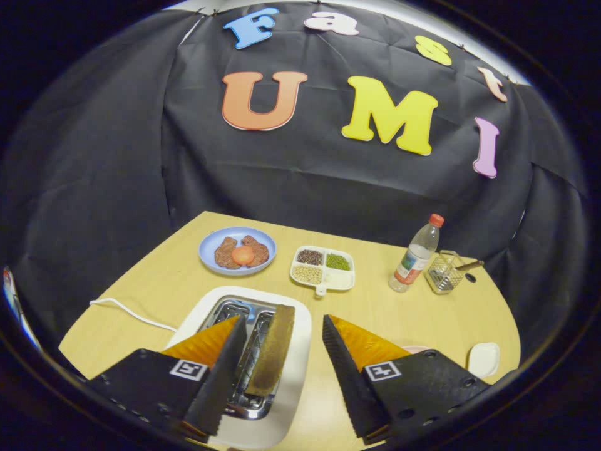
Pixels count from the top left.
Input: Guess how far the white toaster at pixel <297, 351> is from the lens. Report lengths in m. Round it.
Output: 0.14 m.
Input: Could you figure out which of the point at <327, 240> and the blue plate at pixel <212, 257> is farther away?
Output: The farther one is the point at <327, 240>.
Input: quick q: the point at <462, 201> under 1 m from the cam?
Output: yes
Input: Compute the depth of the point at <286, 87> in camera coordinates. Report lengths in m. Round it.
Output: Roughly 0.56 m.
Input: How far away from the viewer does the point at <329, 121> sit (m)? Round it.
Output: Looks like 0.62 m.
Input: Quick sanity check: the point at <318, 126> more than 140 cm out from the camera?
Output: no
